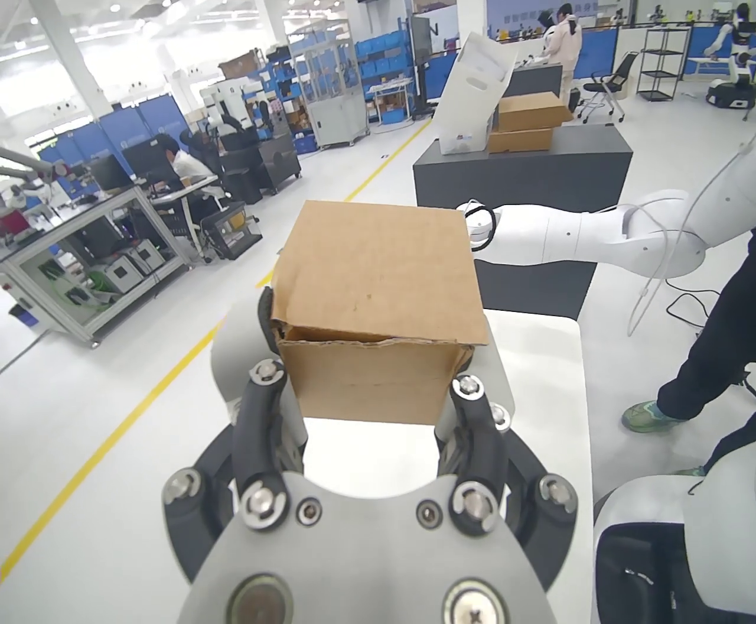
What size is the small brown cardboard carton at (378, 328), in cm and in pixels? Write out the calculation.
Actual size ~ 10.4 cm
Edges: (373, 420), (385, 206)
Apparent size = sqrt((385 - 373)**2 + (420 - 206)**2) = 214 px
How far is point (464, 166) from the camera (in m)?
1.059
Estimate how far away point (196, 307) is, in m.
2.447
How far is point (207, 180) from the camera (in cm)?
286.9
